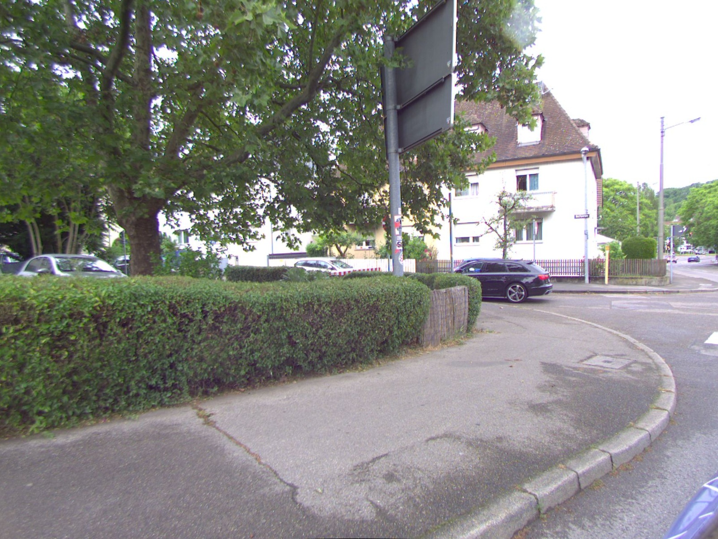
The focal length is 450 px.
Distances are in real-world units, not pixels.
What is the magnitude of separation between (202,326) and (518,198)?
70.7 ft

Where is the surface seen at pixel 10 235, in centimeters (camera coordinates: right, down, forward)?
(-1633, -154, 2087)

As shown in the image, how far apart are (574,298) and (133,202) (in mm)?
14219

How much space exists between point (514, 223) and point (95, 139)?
21.0 metres

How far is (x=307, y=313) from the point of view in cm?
480

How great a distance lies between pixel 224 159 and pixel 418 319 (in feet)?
16.9

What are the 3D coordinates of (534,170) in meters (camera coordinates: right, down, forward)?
(10.24, -5.54, 25.94)

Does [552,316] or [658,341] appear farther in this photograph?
[552,316]

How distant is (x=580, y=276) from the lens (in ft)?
70.1

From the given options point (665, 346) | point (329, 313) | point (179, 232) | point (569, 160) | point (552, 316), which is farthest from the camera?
point (569, 160)

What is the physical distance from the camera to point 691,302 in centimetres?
1435

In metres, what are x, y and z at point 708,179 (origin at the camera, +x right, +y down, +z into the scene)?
(55.99, -13.84, 71.01)

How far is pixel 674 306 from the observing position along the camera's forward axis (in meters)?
13.5

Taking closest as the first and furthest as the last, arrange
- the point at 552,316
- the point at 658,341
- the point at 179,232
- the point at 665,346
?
the point at 665,346, the point at 658,341, the point at 552,316, the point at 179,232

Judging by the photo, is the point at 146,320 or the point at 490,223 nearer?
the point at 146,320

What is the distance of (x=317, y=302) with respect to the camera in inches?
190

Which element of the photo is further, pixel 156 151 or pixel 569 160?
pixel 569 160

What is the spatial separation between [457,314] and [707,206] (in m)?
82.4

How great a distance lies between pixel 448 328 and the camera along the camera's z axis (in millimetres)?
7259

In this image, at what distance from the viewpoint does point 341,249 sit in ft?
107

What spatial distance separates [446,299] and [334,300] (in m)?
2.85

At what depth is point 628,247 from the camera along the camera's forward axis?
2921 centimetres

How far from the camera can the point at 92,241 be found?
70.4 ft
